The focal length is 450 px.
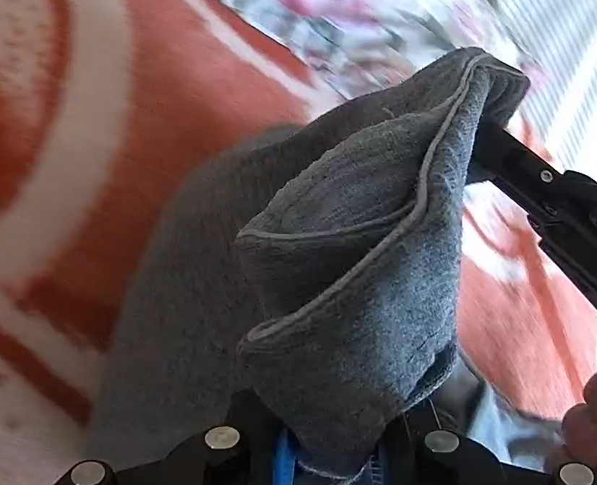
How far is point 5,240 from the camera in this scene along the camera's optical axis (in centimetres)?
19.8

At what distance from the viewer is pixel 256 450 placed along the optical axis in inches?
3.29

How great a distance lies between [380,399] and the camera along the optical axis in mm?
89

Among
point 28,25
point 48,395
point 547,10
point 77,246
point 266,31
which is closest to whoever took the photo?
point 48,395

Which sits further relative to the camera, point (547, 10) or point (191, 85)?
point (547, 10)

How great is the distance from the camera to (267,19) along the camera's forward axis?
0.39 metres

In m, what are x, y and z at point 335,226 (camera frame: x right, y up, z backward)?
(0.008, 0.003, -0.096)

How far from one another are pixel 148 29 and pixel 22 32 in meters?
0.10

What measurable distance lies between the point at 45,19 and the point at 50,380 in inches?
9.83

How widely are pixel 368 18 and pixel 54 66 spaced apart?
30.8 centimetres

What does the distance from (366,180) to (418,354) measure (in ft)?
0.13

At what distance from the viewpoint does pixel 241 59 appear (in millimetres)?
359

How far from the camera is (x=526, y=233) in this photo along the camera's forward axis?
1.846 ft

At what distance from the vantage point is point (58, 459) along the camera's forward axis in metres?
0.18

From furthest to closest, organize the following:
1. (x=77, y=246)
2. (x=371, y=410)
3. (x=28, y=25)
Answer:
(x=28, y=25) > (x=77, y=246) > (x=371, y=410)

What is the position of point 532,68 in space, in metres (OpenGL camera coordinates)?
(0.338, 0.257, -0.552)

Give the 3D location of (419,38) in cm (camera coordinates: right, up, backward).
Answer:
(12.6, 21.8, -42.9)

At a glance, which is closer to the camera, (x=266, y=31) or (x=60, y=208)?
(x=60, y=208)

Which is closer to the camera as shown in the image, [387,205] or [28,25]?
[387,205]

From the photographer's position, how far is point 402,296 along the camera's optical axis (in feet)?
0.29

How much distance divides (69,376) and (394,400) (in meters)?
0.17

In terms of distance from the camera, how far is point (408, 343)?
91 mm

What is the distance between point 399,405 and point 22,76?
0.947 ft
